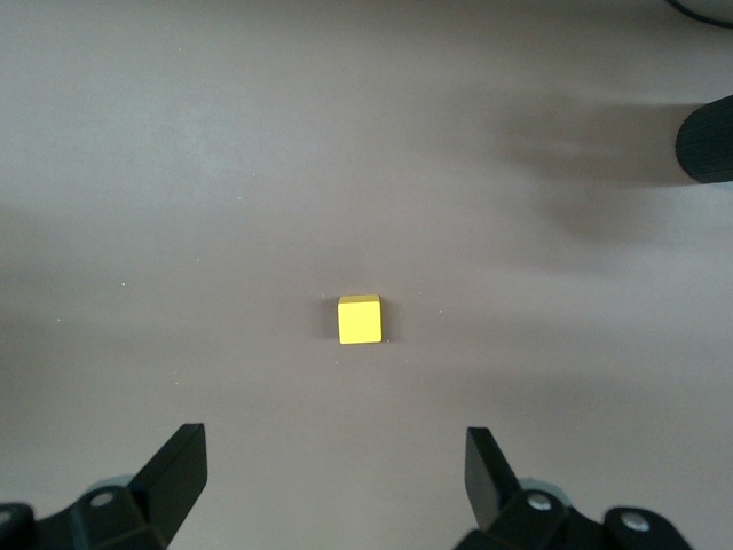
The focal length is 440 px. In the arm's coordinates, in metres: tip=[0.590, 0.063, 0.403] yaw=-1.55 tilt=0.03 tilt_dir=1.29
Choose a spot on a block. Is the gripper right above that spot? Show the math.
Block: pixel (359, 319)
Spot straight below the gripper: (367, 289)
Offset right in the image: about -0.010 m
Offset up in the image: about -0.028 m
Image right, in the arm's axes = (cos(yaw), sin(yaw)) = (cos(-1.55), sin(-1.55)) = (0.021, -1.000)
Image up, in the arm's axes = (-sin(yaw), cos(yaw)) = (1.000, 0.021)
Move = offset right * image right + offset up * image up = -0.010 * (0.021, -1.000) + (-0.028) * (1.000, 0.021) = (-0.028, 0.009) m
Goal = tip + move = (0.590, 0.063) + (-0.028, 0.009) = (0.562, 0.072) m
Distance to move = sqrt((-0.028)^2 + 0.009^2) = 0.029 m
Lined up (within 0.02 m)? 0.029 >= 0.02, so no
